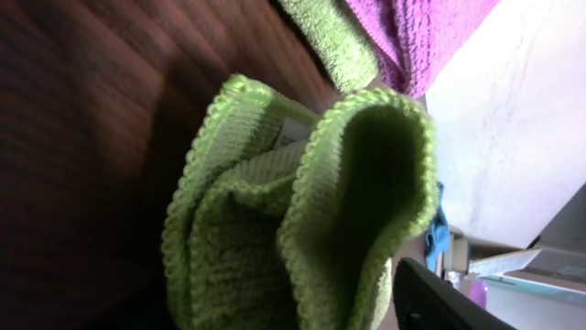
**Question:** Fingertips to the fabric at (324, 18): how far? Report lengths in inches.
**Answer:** ~4.1 inches

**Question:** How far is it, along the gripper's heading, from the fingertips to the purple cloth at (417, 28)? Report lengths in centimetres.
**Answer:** ~6.2 centimetres

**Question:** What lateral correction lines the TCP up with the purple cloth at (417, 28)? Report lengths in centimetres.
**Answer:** 5.1 centimetres to the right

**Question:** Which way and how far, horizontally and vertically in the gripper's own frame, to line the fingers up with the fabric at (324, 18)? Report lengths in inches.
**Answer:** 0.5 inches to the right, 2.9 inches up

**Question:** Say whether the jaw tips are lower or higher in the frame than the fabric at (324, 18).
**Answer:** Lower

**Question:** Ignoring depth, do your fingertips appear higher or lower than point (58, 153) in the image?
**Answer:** Lower

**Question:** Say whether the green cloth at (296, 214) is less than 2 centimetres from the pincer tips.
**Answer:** No

